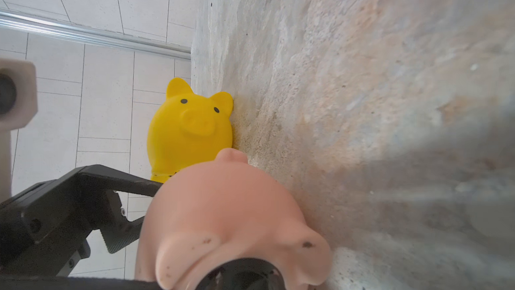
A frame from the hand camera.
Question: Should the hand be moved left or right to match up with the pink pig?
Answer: left

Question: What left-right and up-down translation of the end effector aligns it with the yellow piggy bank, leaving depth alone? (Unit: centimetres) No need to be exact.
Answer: left by 6 cm, then up by 1 cm

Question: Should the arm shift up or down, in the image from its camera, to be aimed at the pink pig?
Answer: up

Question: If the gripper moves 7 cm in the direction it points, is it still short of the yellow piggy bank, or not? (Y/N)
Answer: Y

